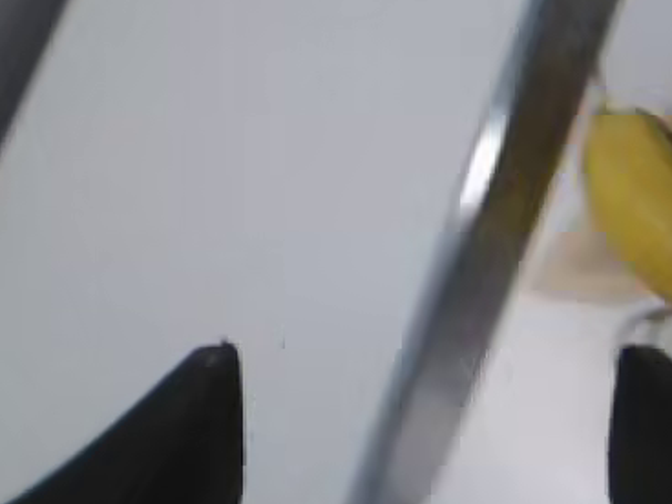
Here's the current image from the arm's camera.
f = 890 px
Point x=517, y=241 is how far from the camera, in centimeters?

Close to 31cm.

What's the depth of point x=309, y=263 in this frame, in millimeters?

It's roughly 351mm from the lens.

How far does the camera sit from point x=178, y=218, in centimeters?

Its depth is about 38cm.

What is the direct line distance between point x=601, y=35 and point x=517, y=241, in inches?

The distance is about 3in.

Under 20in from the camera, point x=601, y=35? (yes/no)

Yes

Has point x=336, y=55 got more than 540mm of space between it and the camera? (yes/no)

No

